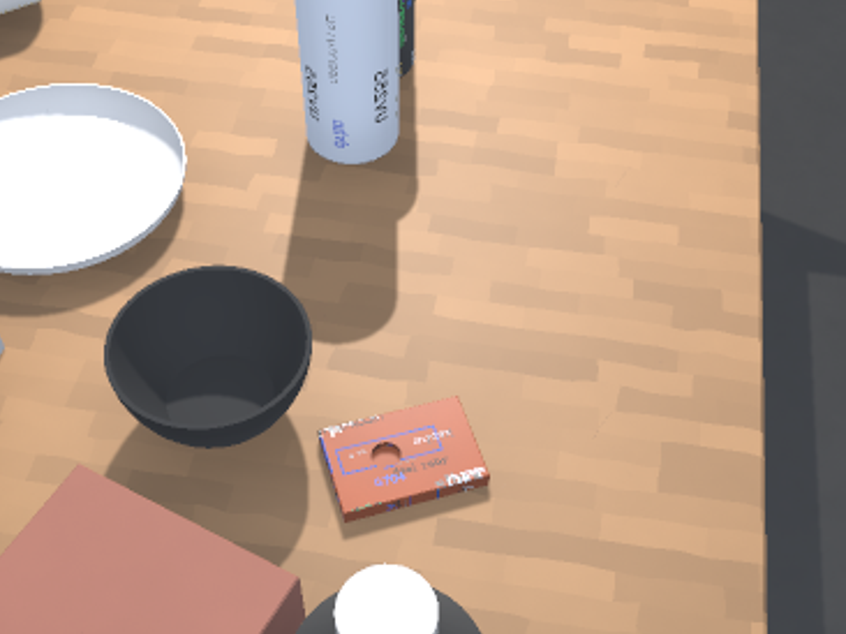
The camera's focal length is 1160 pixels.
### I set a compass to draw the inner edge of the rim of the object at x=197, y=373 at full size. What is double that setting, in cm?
9 cm

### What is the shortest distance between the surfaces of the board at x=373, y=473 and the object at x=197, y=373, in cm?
2 cm

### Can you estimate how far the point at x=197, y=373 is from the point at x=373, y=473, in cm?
10 cm

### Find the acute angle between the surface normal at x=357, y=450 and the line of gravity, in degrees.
0 degrees

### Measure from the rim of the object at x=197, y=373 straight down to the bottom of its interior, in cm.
4 cm

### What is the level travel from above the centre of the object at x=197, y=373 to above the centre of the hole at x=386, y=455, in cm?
9 cm

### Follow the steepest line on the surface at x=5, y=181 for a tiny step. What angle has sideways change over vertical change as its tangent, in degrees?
90 degrees

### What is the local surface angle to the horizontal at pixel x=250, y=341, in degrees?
56 degrees

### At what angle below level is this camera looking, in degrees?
51 degrees

